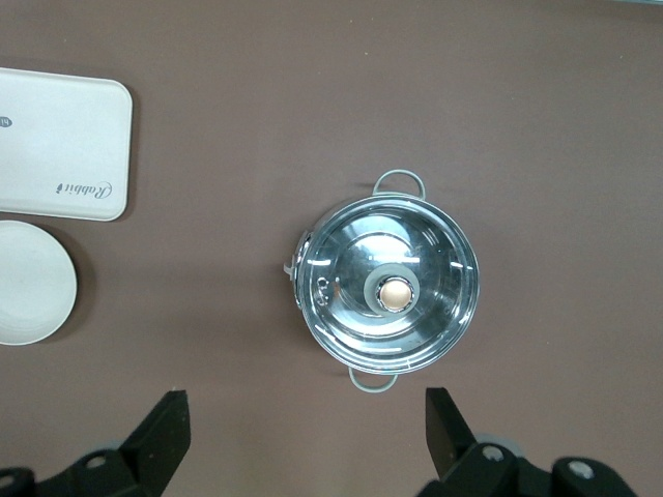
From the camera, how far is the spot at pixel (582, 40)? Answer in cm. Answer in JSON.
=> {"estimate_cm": 64.5}
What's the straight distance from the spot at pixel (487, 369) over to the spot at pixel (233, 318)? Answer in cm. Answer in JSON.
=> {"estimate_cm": 43.8}
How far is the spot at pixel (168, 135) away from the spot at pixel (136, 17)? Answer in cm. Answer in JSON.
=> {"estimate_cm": 18.8}
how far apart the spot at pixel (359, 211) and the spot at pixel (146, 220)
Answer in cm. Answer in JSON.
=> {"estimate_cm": 35.1}
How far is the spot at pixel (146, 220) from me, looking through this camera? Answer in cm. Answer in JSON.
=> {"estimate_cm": 64.7}
